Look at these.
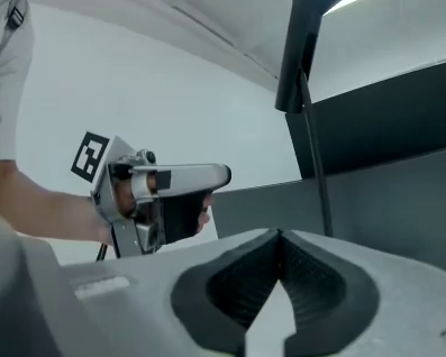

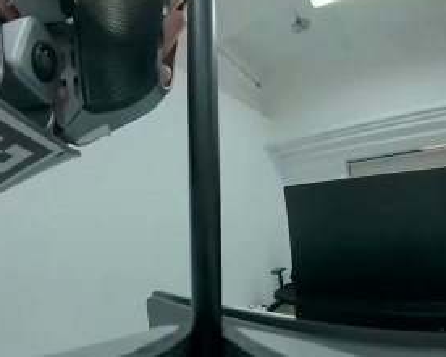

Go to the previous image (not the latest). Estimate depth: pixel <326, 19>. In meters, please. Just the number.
1.67
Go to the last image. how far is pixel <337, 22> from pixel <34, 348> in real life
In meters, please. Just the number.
3.97
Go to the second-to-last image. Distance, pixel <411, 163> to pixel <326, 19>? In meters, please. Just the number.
3.23
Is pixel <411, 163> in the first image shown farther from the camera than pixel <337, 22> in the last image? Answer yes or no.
no
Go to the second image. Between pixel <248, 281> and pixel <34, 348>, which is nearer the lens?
pixel <34, 348>
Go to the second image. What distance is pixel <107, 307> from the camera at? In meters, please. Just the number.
1.25
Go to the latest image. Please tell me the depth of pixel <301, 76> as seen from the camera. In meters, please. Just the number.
3.30
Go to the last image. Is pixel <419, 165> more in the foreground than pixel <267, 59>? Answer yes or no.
yes
